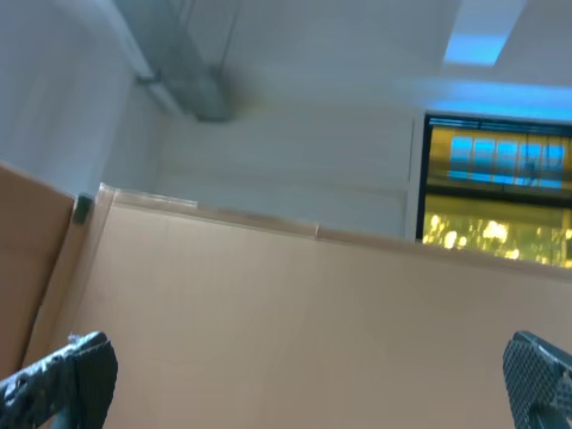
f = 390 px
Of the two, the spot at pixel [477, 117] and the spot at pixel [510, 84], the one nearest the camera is the spot at pixel [510, 84].
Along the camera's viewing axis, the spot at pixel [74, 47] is 2.55 meters out.
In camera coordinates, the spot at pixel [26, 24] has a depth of 2.24 meters.
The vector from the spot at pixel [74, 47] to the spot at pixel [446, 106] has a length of 2.47 meters.
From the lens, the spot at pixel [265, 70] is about 2.62 meters away.
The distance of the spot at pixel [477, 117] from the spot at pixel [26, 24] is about 2.83 meters.
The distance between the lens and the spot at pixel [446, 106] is 2.59 meters.
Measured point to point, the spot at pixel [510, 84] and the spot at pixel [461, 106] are 0.35 meters apart.
